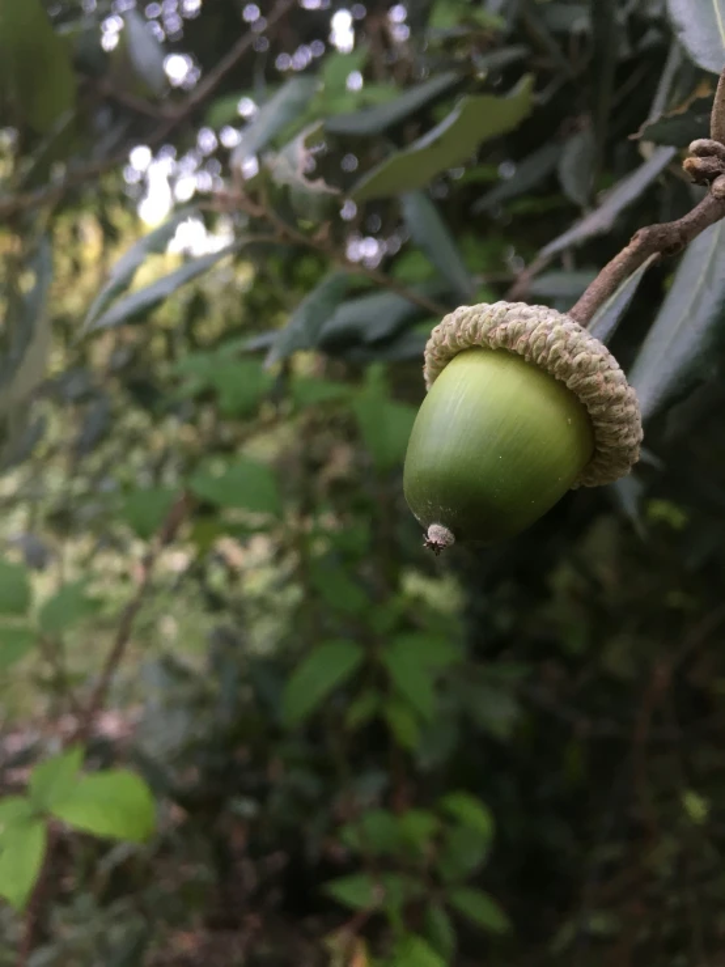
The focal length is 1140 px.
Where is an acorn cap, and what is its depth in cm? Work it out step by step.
Location: (560, 363)
Endpoints: (458, 308), (641, 439)
Apparent size = sqrt((641 - 458)**2 + (439 - 308)**2) = 225 px
Physical size ~ 1.8 cm
Distance = focal length * physical size / apparent size = 1140 * 1.8 / 225 = 9.1 cm
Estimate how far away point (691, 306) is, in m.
0.10
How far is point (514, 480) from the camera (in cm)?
8.9
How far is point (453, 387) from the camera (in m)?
0.09
